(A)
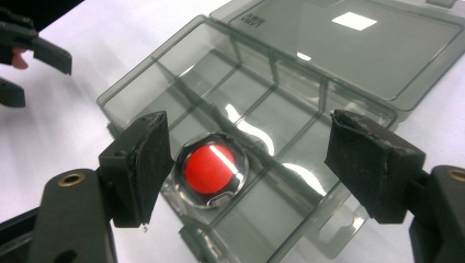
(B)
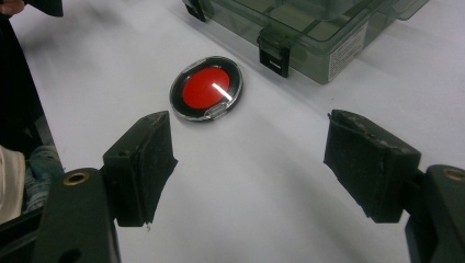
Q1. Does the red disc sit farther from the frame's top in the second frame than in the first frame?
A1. no

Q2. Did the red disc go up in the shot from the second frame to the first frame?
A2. no

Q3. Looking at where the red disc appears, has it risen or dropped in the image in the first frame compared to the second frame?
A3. dropped

